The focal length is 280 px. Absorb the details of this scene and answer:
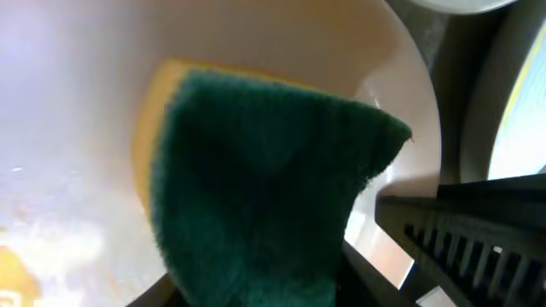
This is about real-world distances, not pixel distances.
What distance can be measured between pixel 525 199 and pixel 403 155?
0.040m

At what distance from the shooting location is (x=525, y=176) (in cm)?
10.4

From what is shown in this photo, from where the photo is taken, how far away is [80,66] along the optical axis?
0.218ft

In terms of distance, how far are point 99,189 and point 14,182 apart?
1.8cm

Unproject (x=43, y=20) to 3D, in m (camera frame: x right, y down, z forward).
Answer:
(-0.051, -0.030, 0.061)

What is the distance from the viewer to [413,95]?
0.308 ft

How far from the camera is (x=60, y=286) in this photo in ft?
0.274

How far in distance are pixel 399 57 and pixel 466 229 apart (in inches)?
2.47

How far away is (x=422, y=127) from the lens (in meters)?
0.102

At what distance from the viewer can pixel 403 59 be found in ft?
0.280

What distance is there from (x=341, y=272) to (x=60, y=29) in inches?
3.78

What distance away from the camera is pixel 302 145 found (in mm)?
62

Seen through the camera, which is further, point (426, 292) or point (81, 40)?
point (426, 292)

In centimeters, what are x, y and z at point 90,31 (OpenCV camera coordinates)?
(-4.3, -2.9, 6.5)

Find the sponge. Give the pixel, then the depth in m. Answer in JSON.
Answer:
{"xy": [255, 188], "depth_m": 0.061}

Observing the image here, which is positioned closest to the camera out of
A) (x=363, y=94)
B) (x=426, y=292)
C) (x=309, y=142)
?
(x=309, y=142)

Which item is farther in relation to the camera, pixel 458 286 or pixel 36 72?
pixel 458 286

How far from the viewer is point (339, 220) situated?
73 mm
